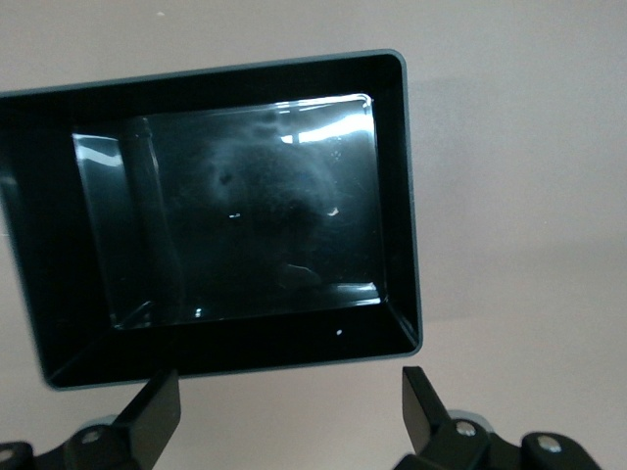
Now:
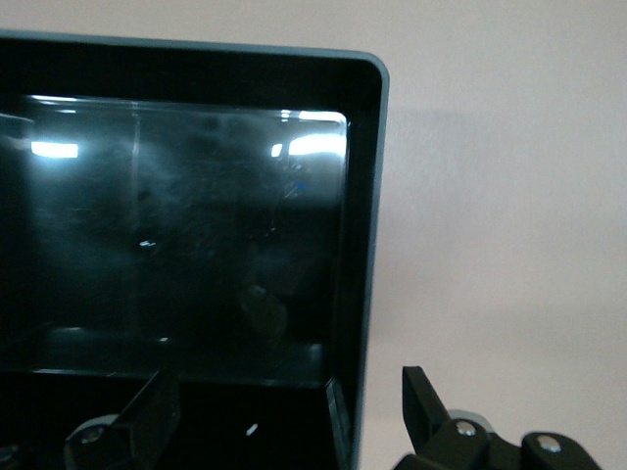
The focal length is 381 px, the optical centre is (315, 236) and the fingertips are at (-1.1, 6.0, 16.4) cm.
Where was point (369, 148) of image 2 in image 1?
[395, 118]
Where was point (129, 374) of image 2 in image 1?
[236, 317]
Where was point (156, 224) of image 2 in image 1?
[239, 199]
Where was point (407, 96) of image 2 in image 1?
[412, 72]
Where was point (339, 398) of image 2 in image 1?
[397, 308]
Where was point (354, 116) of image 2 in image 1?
[377, 94]
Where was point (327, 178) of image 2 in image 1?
[362, 144]
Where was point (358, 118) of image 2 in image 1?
[381, 96]
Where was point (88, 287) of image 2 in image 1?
[196, 255]
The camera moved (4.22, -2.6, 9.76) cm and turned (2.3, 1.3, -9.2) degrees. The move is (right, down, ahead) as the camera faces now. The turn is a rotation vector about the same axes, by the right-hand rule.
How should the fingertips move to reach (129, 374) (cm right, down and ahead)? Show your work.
Match in image 1: (236, 317)
Lens distortion: small
Without the rotation = (236, 317) rotated by (-2.3, -1.3, 9.2) degrees = (213, 319)
Disparity in x = 213 − 129 = 84 px
Pixels from centre = 213 − 315 = -102 px
Depth = (focal length × move right − pixels from centre × move ahead) / disparity = (381 × 4.22 − (-102) × 9.76) / 84 = (1607.82 − (-995.52)) / 84 = 2603.34 / 84 = 31.0 cm
Right of the camera ≈ -15.4 cm
Down from the camera ≈ 11.4 cm
Offset = (right, down, depth) − fingertips = (-15.4, 11.4, 31.0) − (-1.1, 6.0, 16.4) = (-14.3, 5.4, 14.6) cm
Is that point where the fingertips would close? no
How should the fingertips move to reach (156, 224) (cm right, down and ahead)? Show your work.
Match in image 1: (239, 199)
Lens distortion: small
Without the rotation = (239, 199) rotated by (-2.3, -1.3, 9.2) degrees = (236, 202)
Disparity in x = 236 − 156 = 80 px
Pixels from centre = 236 − 315 = -79 px
Depth = (focal length × move right − pixels from centre × move ahead) / disparity = (381 × 4.22 − (-79) × 9.76) / 80 = (1607.82 − (-771.04)) / 80 = 2378.86 / 80 = 29.7 cm
Right of the camera ≈ -12.6 cm
Down from the camera ≈ -0.9 cm
Offset = (right, down, depth) − fingertips = (-12.6, -0.9, 29.7) − (-1.1, 6.0, 16.4) = (-11.5, -6.9, 13.3) cm
Is that point where the fingertips would close? no
